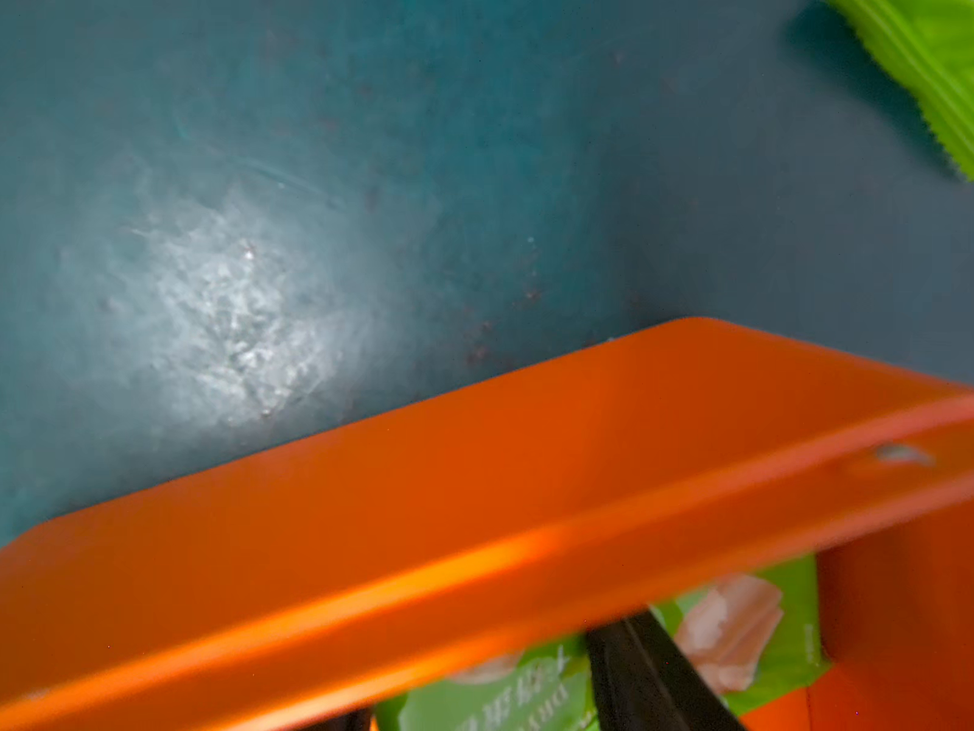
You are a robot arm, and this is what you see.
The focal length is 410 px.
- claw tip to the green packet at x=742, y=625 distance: 6.1 cm.
